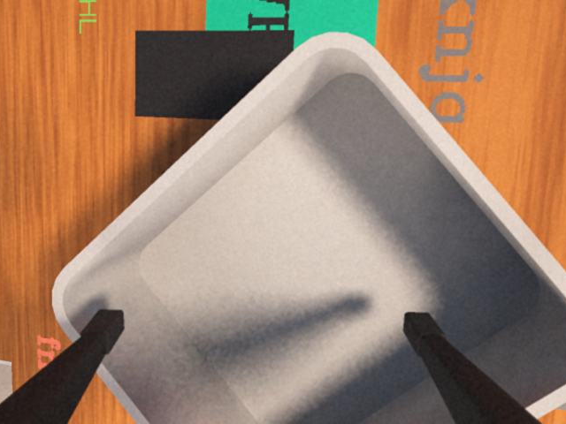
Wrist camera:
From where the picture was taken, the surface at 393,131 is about 0.197 metres away.
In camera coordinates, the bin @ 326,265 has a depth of 0.211 metres.
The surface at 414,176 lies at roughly 0.198 metres from the camera.
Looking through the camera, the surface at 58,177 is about 0.236 metres away.
